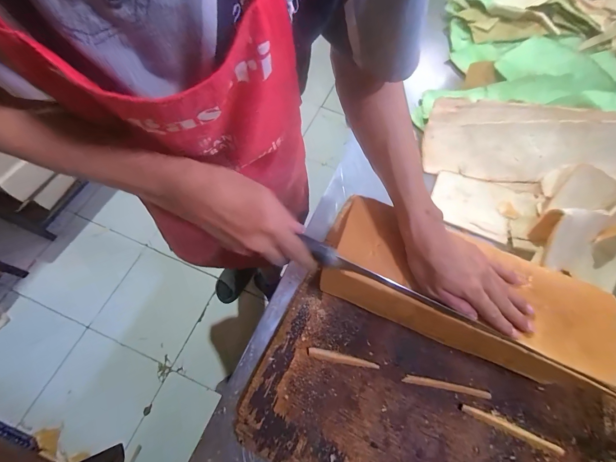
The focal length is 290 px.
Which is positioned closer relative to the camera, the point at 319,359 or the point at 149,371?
the point at 319,359

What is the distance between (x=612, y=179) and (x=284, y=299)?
63.3 cm

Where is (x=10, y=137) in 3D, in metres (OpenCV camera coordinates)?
(-0.282, -0.089, 0.278)

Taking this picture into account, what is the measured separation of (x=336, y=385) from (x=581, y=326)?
1.087 ft

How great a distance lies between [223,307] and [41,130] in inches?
43.89

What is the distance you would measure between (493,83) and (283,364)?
28.96 inches

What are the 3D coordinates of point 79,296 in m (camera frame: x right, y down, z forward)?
(-0.999, 0.289, 1.275)

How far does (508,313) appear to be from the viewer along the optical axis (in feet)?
1.140

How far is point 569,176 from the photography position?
540 millimetres

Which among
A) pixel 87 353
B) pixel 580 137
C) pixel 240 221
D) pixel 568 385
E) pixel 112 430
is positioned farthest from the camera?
pixel 87 353

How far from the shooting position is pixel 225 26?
196mm

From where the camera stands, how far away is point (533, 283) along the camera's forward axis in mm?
390

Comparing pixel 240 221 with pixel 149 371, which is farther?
pixel 149 371

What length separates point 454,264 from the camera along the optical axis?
1.108ft

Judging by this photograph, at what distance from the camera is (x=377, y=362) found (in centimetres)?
44.1

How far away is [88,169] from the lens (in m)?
0.299

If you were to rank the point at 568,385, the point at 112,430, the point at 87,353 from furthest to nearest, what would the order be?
the point at 87,353 → the point at 112,430 → the point at 568,385

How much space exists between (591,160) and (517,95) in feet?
0.653

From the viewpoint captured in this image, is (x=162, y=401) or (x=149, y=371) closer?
(x=162, y=401)

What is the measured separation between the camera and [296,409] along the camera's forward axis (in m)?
0.408

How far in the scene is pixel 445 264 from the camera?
338 mm

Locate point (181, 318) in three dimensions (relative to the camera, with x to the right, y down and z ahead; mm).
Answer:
(-581, 403, 1335)

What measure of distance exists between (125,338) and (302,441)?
1.092 metres
